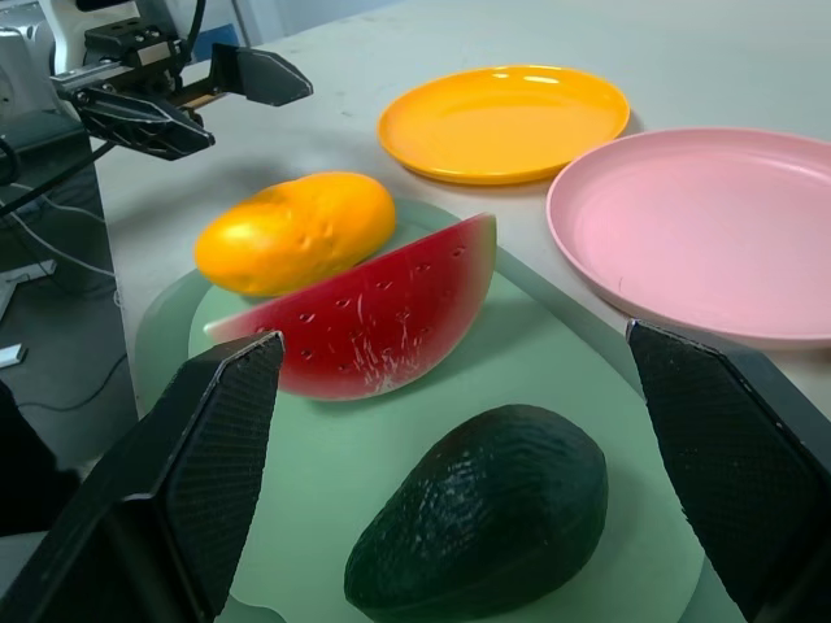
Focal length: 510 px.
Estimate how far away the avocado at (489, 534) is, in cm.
14.1
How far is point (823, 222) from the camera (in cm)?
25.8
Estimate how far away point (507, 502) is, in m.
0.14
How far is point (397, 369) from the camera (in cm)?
21.9
